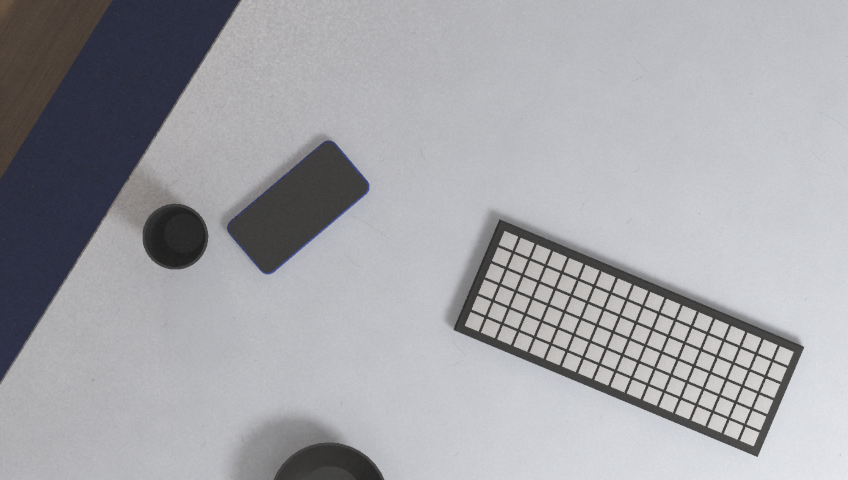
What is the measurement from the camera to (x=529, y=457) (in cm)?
281.0

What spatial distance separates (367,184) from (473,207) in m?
0.118

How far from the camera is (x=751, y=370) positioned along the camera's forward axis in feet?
9.159

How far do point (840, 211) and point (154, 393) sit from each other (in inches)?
30.37

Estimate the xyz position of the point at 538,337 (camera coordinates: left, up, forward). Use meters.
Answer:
(-0.124, -0.106, 2.791)

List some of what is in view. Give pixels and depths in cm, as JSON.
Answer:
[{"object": "cup", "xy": [175, 236], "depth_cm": 279.7}, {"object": "phone", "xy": [298, 207], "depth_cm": 279.1}]

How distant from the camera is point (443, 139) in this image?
2.796 meters

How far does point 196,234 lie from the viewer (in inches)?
110.10

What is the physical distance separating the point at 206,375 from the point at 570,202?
0.438m

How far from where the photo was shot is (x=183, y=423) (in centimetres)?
280.9

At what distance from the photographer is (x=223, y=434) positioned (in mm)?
2809

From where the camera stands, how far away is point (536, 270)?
2785mm

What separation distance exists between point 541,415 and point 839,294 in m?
0.350

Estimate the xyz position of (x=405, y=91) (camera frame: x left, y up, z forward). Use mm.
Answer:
(20, 161, 2794)

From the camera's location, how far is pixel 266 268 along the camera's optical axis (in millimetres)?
2794
